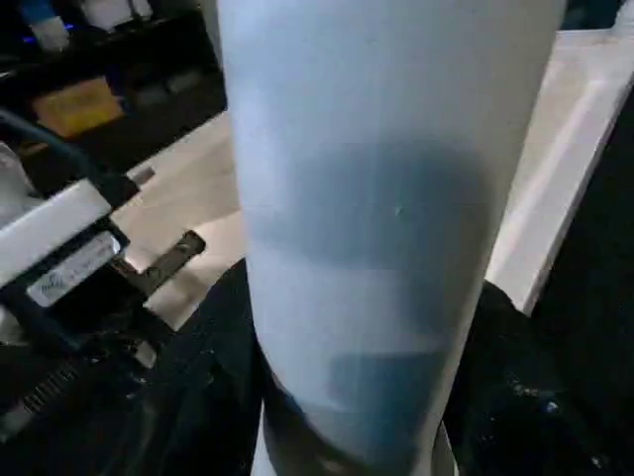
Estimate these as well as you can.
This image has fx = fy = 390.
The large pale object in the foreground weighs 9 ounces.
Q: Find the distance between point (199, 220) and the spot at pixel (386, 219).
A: 0.329 m
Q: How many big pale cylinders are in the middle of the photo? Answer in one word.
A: One
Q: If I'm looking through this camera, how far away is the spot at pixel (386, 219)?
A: 0.050 m
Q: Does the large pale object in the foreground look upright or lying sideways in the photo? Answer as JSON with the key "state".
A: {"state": "upright"}
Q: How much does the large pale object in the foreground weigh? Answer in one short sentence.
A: It weighs 9 ounces.
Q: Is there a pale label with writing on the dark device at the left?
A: Yes, there is a pale label with writing on the dark device.
